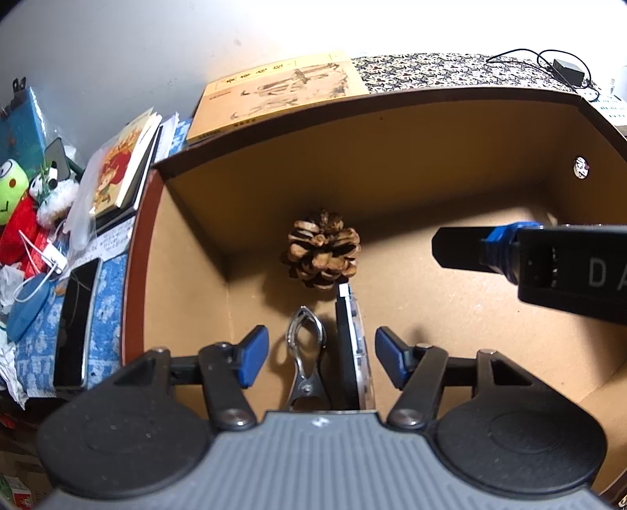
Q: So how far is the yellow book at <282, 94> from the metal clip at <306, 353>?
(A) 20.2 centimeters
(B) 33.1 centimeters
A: (B)
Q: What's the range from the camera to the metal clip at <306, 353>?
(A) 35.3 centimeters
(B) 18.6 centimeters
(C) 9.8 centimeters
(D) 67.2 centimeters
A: (B)
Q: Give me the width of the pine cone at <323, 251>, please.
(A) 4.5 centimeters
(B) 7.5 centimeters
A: (A)
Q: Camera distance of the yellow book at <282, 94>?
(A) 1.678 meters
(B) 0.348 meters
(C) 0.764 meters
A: (B)
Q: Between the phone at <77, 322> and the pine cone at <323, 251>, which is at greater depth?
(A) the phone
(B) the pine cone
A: (A)
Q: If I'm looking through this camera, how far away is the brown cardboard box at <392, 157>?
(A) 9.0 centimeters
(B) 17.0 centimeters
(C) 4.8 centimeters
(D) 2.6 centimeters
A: (B)
